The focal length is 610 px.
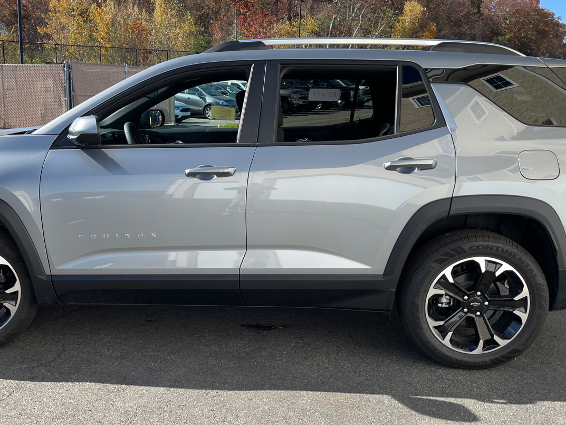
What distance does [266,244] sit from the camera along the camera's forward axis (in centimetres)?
346

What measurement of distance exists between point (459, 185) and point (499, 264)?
0.54 meters

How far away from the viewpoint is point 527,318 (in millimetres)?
3655

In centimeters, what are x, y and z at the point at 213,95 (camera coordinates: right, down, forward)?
(-40, -66, 346)

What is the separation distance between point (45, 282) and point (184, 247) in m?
0.86

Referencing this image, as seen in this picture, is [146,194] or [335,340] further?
[335,340]

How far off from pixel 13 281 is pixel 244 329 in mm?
1544

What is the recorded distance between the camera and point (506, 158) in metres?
3.54

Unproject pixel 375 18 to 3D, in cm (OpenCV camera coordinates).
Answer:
(643, -1353, 4364)

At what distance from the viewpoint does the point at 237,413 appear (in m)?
3.08

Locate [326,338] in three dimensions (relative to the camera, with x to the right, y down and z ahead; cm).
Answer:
(29, 84, 411)

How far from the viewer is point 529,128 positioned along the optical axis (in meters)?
3.58

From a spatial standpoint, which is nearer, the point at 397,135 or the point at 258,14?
the point at 397,135

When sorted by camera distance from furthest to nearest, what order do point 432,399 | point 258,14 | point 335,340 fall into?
point 258,14 → point 335,340 → point 432,399

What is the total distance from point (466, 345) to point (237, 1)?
40.8m

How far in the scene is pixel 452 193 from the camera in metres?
3.50

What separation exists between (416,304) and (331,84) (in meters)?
1.45

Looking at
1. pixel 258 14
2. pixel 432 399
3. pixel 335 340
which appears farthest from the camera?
pixel 258 14

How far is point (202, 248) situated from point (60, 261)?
2.76ft

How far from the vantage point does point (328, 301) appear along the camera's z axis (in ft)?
11.8

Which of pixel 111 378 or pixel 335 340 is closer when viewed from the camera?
pixel 111 378

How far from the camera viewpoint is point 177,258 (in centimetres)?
346

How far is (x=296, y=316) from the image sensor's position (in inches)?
176
